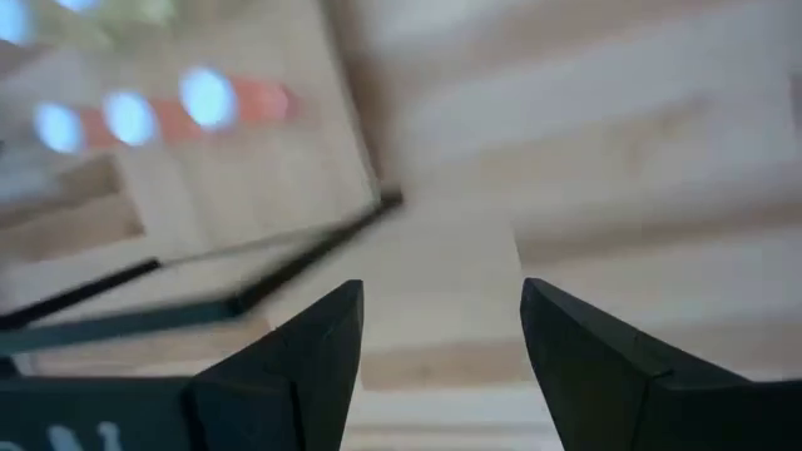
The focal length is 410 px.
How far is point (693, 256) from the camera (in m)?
0.246
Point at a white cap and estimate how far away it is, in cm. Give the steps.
Pixel: (207, 89)
Opposite edges: (209, 69), (209, 129)
Size in pixels = 129 - 69 = 60 px
Physical size: about 2.9 cm
Depth = focal length * physical size / size in pixels = 410 * 2.9 / 60 = 19.8 cm
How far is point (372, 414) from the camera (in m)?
0.353
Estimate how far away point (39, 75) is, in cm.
39.1
